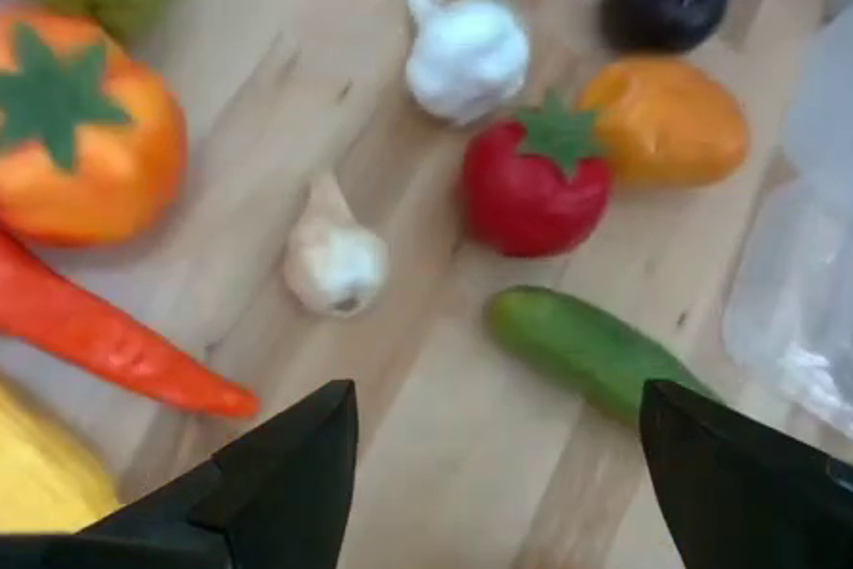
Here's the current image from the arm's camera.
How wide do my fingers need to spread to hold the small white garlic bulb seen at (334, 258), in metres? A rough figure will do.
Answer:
0.04 m
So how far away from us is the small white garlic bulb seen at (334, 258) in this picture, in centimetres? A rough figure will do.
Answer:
25 cm
